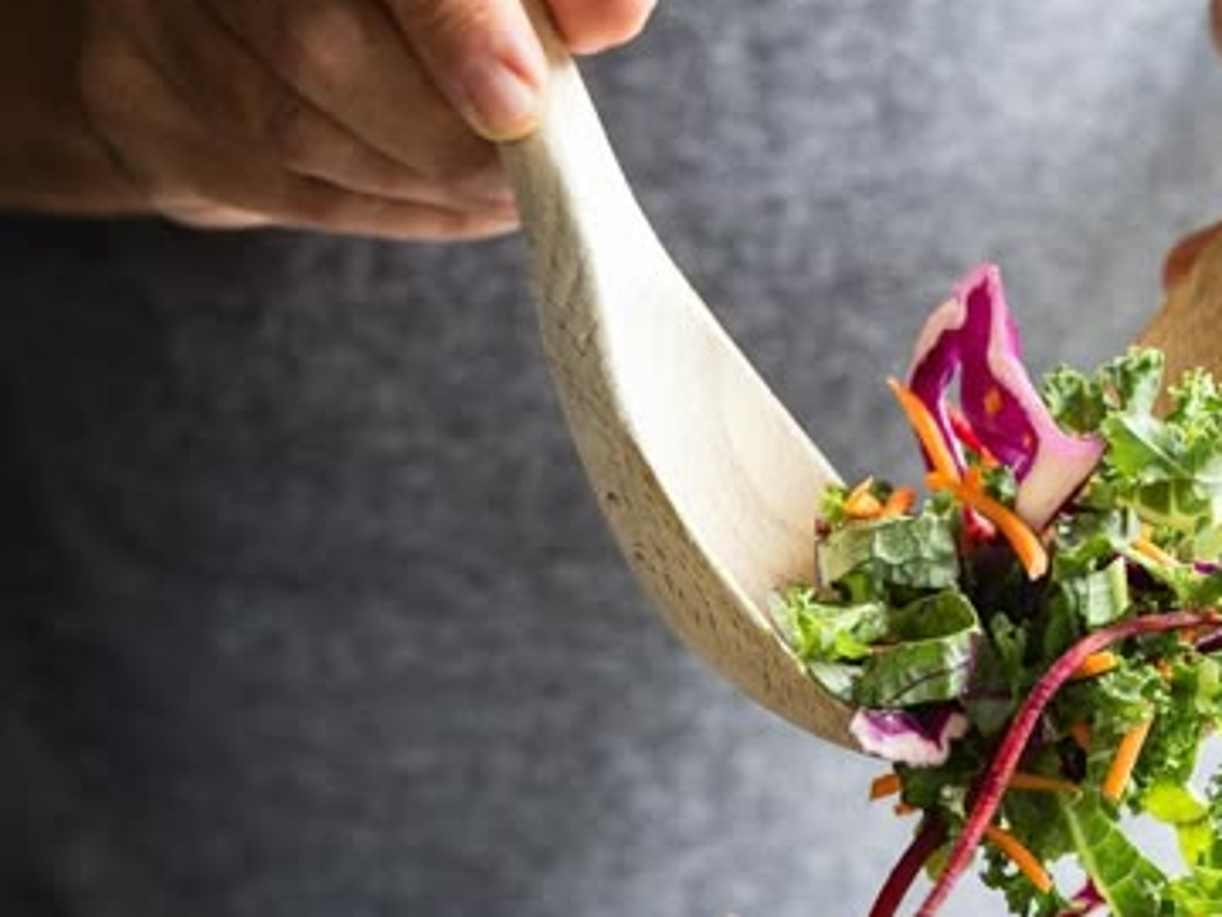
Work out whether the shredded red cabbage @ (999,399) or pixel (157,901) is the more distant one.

Pixel (157,901), by depth.

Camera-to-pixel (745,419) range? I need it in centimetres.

The camera is 103.4cm from pixel (745,419).

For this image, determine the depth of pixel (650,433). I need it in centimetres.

That's 100.7cm.

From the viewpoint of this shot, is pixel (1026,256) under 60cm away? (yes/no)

No.

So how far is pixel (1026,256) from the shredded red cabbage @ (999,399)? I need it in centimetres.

It's about 34.6cm.

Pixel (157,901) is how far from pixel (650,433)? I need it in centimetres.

That's roughly 39.7cm.

